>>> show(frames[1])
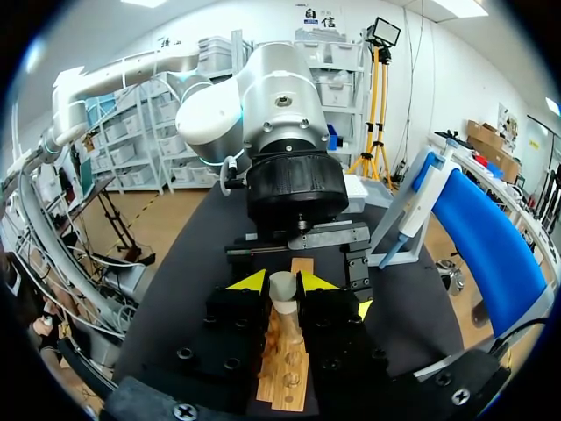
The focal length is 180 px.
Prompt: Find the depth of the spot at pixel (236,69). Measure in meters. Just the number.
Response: 1.34

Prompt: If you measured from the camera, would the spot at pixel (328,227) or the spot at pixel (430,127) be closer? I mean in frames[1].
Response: spot at pixel (328,227)

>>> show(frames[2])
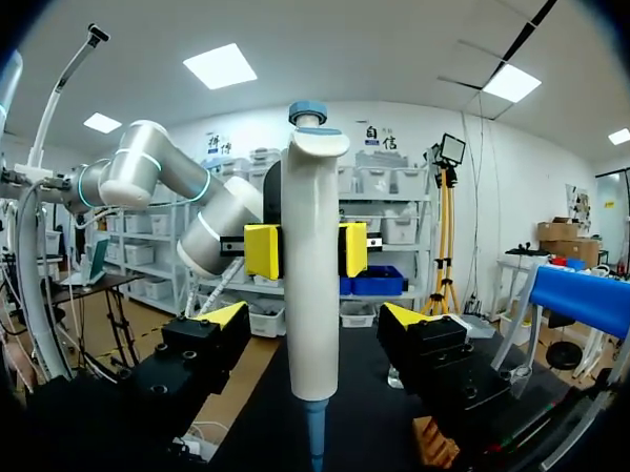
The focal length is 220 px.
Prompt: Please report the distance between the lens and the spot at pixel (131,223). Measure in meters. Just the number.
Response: 2.20

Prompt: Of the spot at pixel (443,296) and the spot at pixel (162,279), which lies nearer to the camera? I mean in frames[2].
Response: spot at pixel (443,296)

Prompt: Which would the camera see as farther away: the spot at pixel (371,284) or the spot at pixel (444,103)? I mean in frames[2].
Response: spot at pixel (444,103)

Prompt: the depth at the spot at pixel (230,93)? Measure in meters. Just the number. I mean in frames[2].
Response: 2.06

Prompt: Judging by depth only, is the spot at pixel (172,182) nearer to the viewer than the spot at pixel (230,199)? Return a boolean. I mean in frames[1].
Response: false

